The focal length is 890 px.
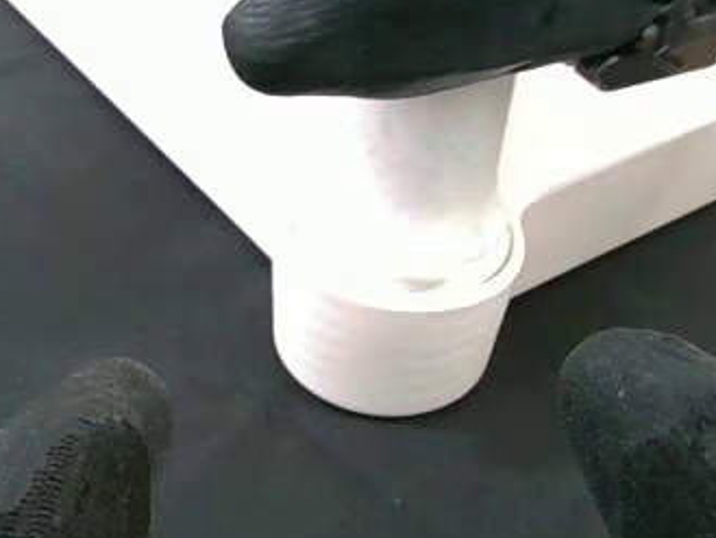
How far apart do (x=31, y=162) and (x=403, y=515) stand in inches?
6.70

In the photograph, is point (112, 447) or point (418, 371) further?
point (418, 371)

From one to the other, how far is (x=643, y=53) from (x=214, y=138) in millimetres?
140

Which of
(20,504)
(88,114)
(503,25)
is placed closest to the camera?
(20,504)

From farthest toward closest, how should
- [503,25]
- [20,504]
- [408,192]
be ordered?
[408,192] > [503,25] > [20,504]

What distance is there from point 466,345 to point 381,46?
0.09 meters

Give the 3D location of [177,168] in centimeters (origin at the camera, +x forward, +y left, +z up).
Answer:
(28.5, 5.9, 3.2)

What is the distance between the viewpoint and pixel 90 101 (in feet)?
1.03

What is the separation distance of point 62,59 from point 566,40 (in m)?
0.26

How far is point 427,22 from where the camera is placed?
0.397 ft

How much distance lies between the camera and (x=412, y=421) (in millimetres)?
212

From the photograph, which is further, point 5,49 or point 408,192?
point 5,49

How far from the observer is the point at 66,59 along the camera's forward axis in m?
0.34

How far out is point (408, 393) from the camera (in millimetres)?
204

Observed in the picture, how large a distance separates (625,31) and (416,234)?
6.2 cm

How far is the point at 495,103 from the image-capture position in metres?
0.17

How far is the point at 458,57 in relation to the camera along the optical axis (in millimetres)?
124

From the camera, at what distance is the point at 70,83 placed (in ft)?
1.06

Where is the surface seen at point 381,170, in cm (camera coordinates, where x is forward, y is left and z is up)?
(17.3, -0.4, 1.9)

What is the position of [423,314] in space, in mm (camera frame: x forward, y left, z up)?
(186, -13, -10)

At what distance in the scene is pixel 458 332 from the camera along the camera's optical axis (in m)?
0.19

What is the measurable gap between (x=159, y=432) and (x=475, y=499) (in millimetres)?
115

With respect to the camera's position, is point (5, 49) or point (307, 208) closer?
point (307, 208)
